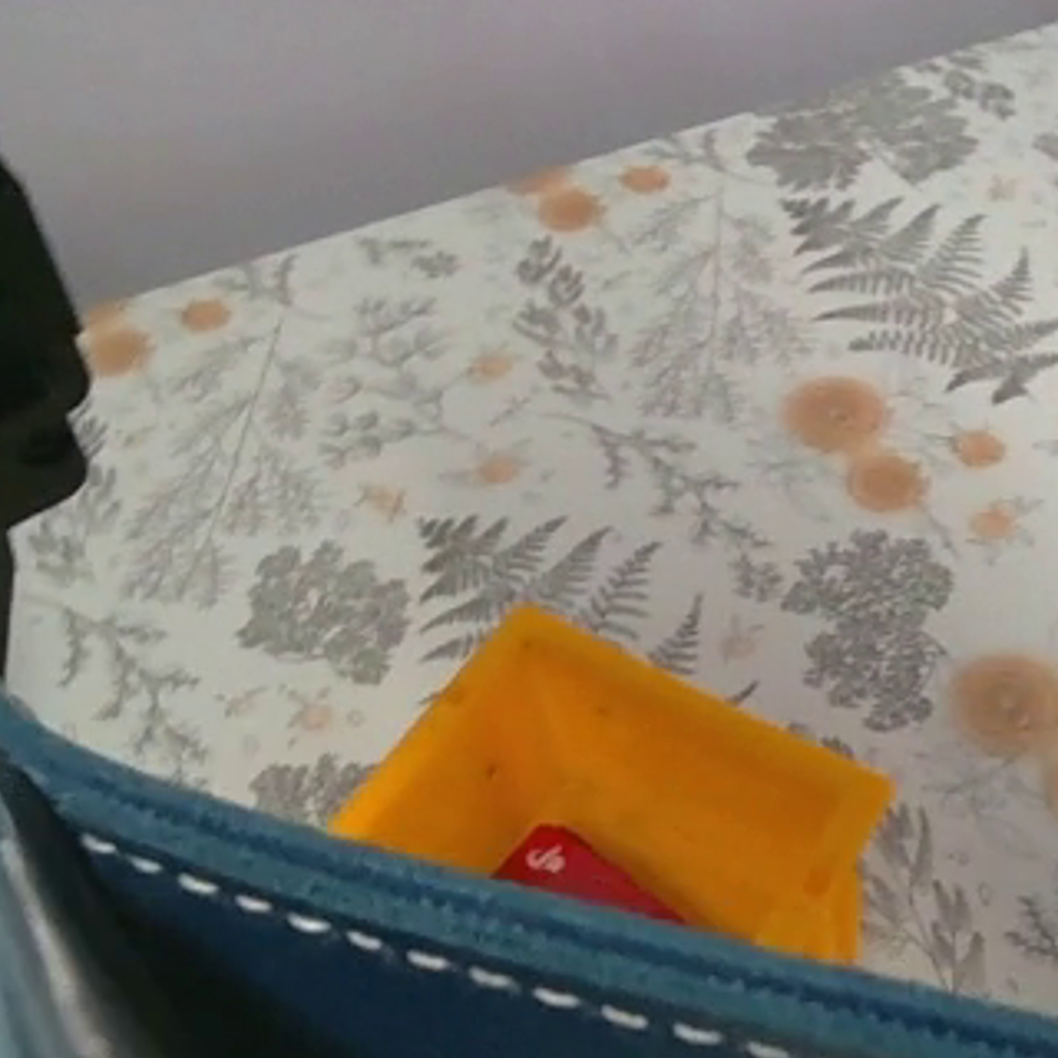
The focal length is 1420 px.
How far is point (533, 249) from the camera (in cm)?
62.3
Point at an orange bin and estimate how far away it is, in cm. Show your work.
Position in the image: (563, 738)
Edges: (422, 721), (868, 832)
Span in pixels = √((868 - 422)² + (832 - 721)²) = 460 px
Real span ≈ 12.1 cm
Depth = focal length · real span / span in pixels = 1420 · 12.1 / 460 = 37.4 cm
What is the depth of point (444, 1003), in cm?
7.1
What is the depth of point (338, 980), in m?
0.071
